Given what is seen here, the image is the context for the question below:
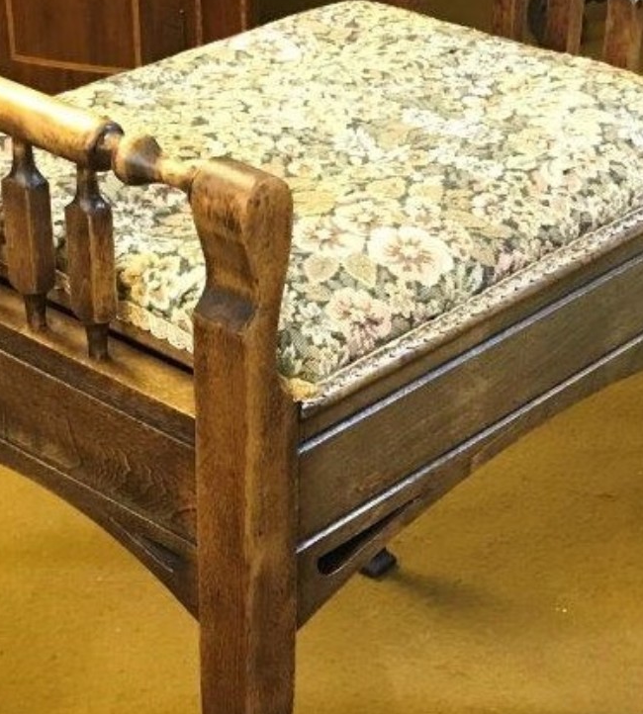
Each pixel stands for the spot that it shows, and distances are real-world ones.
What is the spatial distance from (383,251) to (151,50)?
5.60ft

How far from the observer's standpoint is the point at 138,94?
1167 mm

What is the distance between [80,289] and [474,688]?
0.72 metres

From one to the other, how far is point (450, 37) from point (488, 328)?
0.34 m

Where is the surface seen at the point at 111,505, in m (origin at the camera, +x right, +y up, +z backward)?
(-0.12, -0.09, -0.99)

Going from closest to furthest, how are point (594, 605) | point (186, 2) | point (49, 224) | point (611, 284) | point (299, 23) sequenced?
1. point (49, 224)
2. point (611, 284)
3. point (299, 23)
4. point (594, 605)
5. point (186, 2)

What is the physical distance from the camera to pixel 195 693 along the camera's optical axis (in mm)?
1493

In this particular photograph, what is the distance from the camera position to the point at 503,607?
1.61 meters

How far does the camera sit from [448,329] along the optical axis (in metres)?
0.97

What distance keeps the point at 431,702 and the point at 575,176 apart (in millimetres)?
595

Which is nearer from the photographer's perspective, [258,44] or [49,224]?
[49,224]

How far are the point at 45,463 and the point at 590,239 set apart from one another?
352 mm

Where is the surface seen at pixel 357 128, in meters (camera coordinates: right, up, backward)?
(0.02, 0.14, -1.11)

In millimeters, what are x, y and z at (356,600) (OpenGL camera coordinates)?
(33, -229, -1617)

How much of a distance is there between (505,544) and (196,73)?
683mm

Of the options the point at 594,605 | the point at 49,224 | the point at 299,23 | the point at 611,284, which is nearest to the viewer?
the point at 49,224

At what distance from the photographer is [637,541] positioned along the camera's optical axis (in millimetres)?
1711

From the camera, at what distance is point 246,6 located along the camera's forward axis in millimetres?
2569

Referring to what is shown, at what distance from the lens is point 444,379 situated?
3.25 feet

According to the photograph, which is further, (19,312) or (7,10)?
(7,10)

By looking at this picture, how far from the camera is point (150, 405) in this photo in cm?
92

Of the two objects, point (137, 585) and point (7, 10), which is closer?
point (137, 585)

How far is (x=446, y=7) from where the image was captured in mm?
3212
